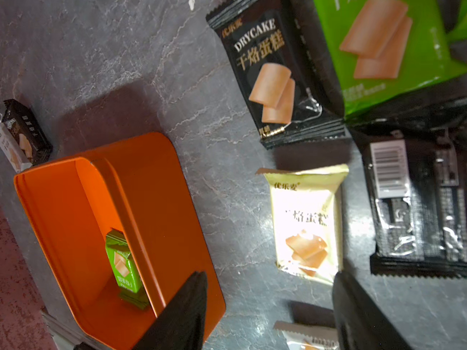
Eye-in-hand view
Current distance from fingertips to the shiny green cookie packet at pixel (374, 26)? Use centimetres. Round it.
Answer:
Approximately 11 cm
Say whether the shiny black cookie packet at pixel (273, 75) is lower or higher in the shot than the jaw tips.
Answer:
Higher
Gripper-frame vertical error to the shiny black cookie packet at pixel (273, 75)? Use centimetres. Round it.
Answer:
Up by 6 cm
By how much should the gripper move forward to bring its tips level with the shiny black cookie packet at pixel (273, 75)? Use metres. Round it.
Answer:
Approximately 0.07 m
